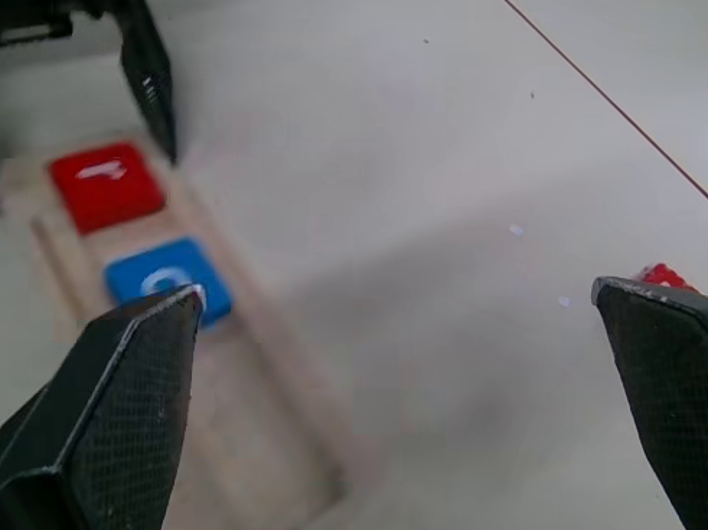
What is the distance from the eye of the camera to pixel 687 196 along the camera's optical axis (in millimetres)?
254

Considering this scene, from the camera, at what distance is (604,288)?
0.101m

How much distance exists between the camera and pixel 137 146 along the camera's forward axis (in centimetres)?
22.6

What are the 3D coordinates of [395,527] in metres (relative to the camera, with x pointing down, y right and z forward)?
(0.075, 0.012, 0.160)

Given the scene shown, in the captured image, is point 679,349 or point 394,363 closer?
point 679,349

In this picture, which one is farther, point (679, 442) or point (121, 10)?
point (121, 10)

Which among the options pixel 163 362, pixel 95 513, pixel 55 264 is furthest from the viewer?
pixel 55 264

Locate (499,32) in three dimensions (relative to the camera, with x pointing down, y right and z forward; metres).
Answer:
(-0.124, 0.078, 0.305)

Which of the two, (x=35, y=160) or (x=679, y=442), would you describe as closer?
(x=679, y=442)

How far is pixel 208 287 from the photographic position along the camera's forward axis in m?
0.191

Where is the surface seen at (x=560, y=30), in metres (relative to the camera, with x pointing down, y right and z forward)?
(-0.128, 0.113, 0.314)

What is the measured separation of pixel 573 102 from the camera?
28.0 centimetres

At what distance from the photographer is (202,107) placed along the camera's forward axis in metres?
0.242

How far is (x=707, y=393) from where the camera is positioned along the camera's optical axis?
0.072 metres

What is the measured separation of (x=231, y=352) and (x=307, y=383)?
0.089 ft

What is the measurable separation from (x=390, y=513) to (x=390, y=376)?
0.043 m

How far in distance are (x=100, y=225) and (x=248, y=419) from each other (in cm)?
8.8

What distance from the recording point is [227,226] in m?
0.212

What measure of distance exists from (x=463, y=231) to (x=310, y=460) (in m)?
0.106

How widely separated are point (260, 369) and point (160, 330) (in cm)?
10.6

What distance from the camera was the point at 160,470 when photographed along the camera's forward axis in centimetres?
7.8

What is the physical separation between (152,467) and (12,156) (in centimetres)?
18.5

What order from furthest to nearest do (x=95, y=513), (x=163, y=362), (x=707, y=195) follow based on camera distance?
(x=707, y=195) > (x=163, y=362) > (x=95, y=513)
